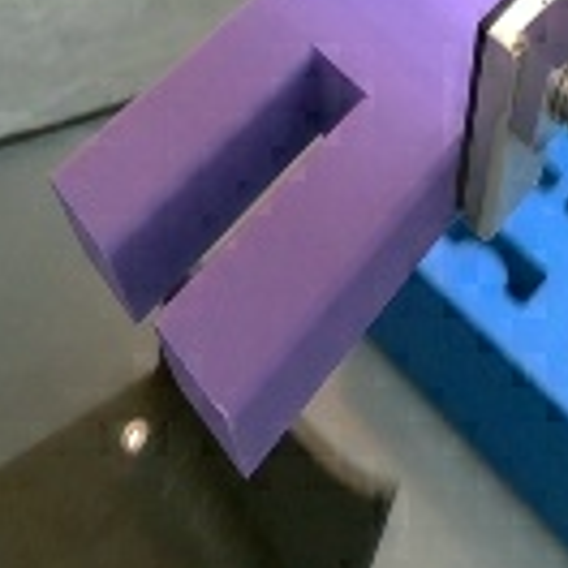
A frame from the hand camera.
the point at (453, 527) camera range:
29.3cm
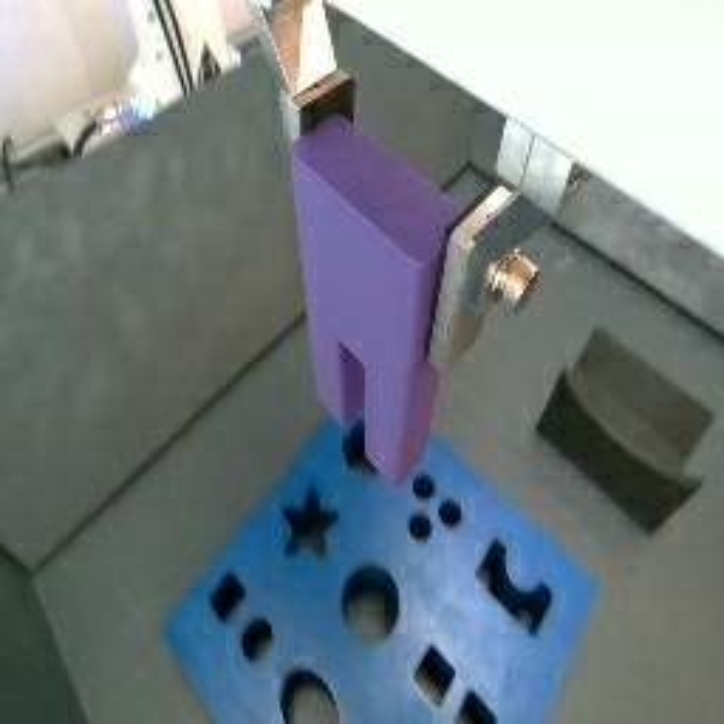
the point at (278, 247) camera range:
48.9cm
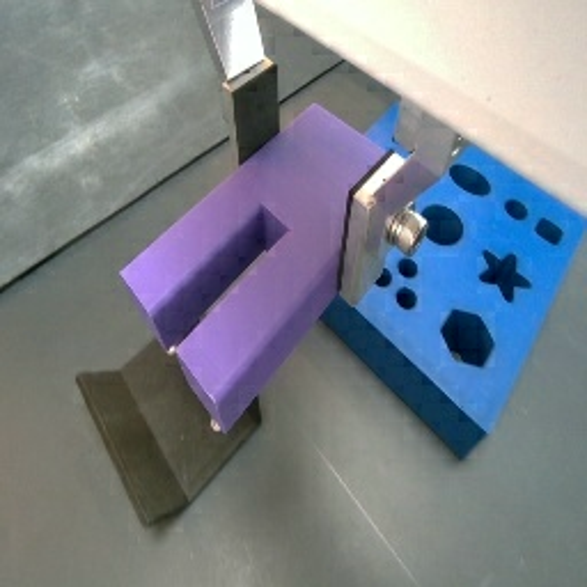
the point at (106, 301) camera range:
37.8cm
